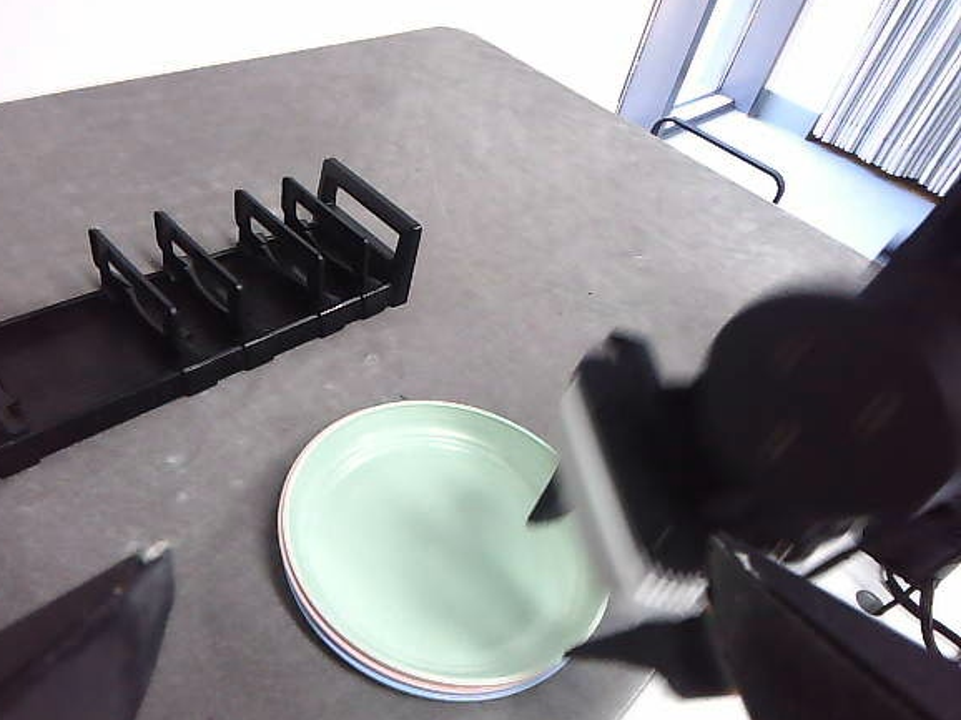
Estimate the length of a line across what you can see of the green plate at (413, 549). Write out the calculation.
Physical size: about 19.1 cm
Edges: (384, 406), (485, 684)
Apparent size = sqrt((485 - 384)^2 + (684 - 406)^2) = 296 px
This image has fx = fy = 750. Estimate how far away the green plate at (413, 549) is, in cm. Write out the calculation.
Distance from the camera = focal length * physical size / apparent size = 750 * 19.1 / 296 = 48.4 cm
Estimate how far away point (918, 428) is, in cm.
19.5
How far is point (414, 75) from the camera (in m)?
1.017
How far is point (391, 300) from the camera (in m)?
0.651
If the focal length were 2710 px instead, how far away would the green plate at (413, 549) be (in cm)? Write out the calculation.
Distance from the camera = focal length * physical size / apparent size = 2710 * 19.1 / 296 = 174.9 cm
